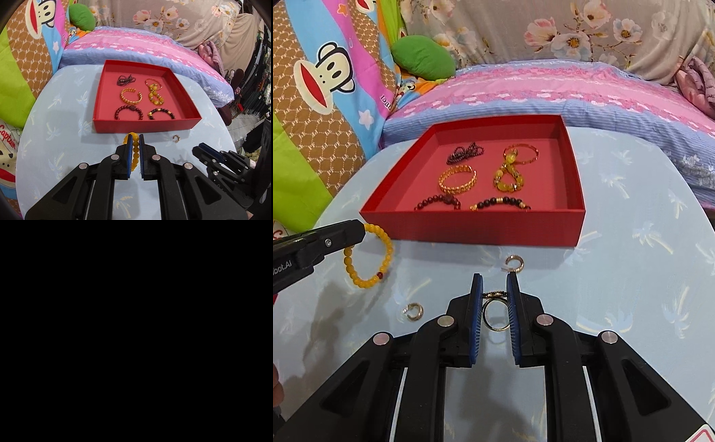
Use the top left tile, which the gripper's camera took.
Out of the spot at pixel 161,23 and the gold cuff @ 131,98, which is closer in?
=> the gold cuff @ 131,98
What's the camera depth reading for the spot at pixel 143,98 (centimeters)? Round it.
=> 29 cm
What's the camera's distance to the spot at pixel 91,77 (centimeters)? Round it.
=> 31 cm
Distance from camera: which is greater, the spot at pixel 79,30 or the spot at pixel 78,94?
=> the spot at pixel 79,30
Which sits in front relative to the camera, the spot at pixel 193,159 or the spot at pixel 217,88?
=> the spot at pixel 193,159
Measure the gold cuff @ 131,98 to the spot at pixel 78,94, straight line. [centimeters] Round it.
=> 15 cm
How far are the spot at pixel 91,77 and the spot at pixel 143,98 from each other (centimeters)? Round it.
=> 18 cm
